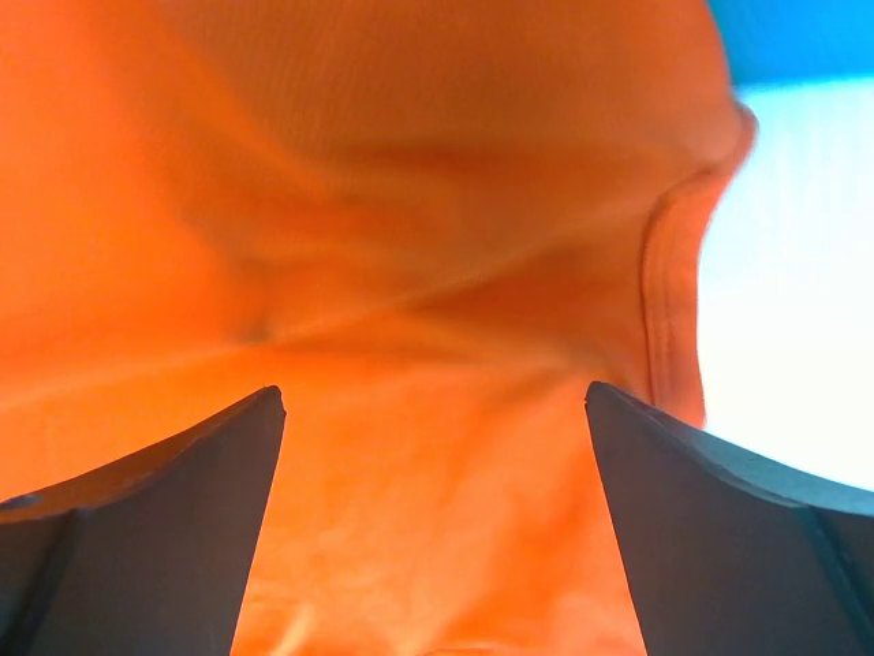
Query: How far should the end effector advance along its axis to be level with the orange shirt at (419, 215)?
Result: 0.048 meters from the fingertips.
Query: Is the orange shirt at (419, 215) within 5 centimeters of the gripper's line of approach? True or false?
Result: True
